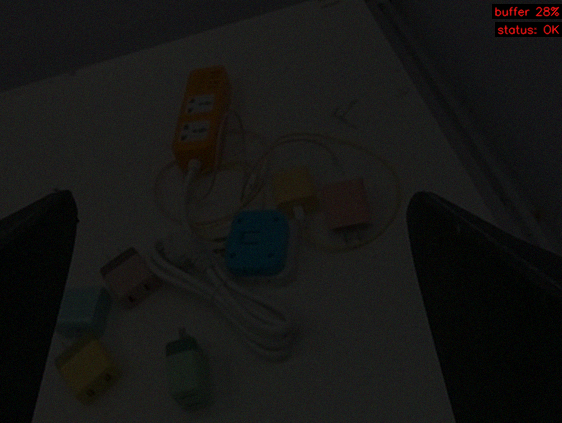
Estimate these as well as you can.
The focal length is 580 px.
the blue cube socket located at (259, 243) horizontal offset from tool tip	Right by 1.4 centimeters.
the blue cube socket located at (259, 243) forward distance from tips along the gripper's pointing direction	18.5 centimeters.
